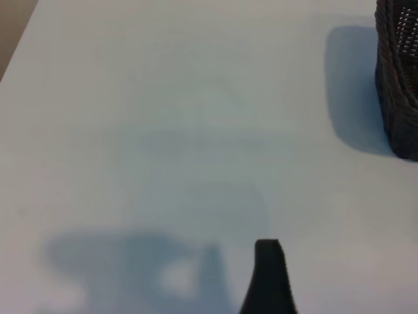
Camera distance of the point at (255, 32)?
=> 414 millimeters
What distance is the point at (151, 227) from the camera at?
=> 280 millimeters
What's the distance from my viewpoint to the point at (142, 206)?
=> 290 millimeters
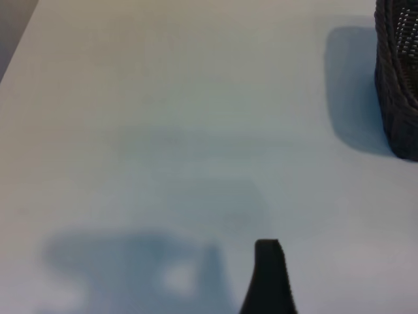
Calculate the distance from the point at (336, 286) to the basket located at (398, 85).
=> 168 millimeters
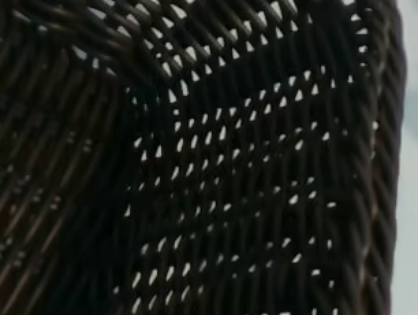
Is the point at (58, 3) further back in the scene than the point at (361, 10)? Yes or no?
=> yes
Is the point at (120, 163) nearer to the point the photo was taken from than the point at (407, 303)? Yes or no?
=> yes
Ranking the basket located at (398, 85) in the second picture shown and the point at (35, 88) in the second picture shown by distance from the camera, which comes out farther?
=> the point at (35, 88) in the second picture shown
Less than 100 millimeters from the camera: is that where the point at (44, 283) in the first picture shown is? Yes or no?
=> no
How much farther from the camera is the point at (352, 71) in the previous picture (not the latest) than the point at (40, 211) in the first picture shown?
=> 104 millimeters
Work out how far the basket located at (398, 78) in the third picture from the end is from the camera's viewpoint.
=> 286 millimeters
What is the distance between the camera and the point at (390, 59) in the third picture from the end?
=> 289 millimeters
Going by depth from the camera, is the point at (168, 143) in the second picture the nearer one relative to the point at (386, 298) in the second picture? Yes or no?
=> no
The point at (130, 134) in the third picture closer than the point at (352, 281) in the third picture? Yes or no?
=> no
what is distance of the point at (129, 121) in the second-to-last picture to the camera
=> 337 millimeters
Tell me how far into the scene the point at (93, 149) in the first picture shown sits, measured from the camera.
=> 319 millimeters
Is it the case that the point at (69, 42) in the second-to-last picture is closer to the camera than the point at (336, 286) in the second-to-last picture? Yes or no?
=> no
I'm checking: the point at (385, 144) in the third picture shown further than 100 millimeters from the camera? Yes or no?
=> yes
